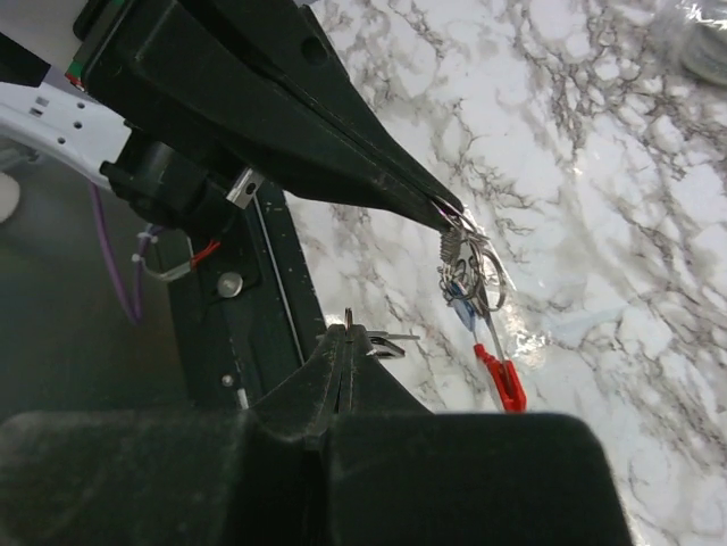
Q1. In this picture, how far from the camera is the spot at pixel 416,403? Use m.
A1. That's 0.084 m.

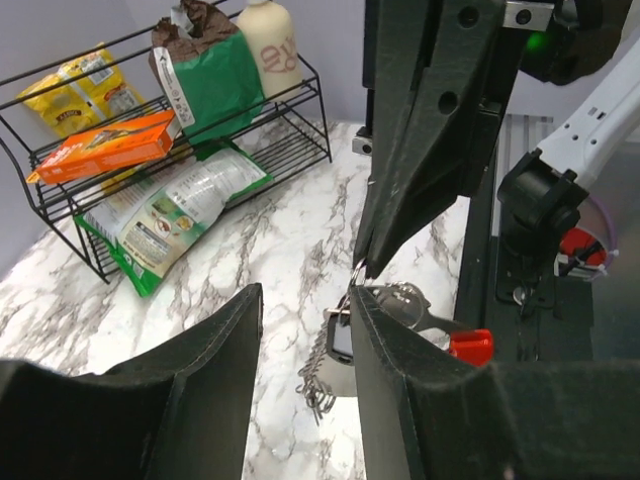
Q2. In this picture, how far from the camera is the spot at pixel 135,211? Use m.
A2. That's 0.569 m.

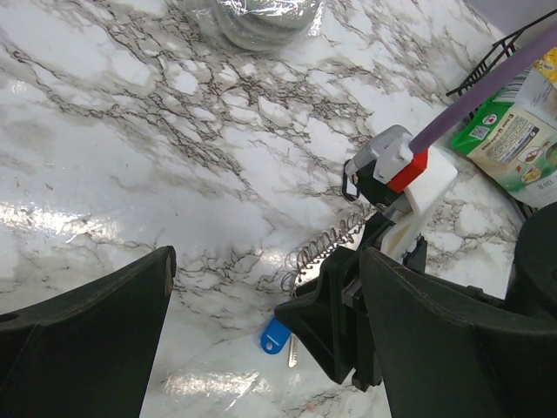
Q3. In this picture, how far from the camera is the spot at pixel 395,378? Use m.
A3. That's 0.106 m.

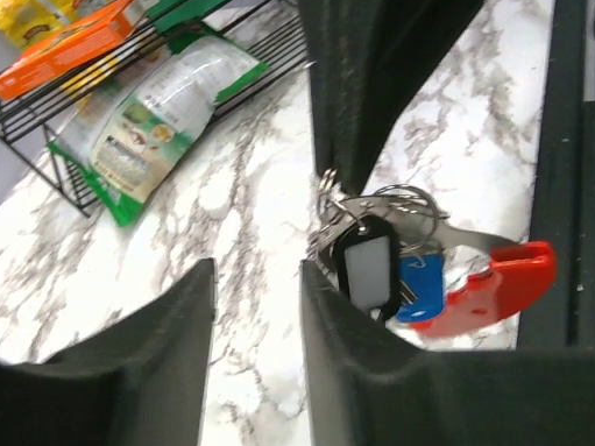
Q4. In this picture, how far from the camera is the spot at pixel 576,73? Use m.
A4. That's 0.485 m.

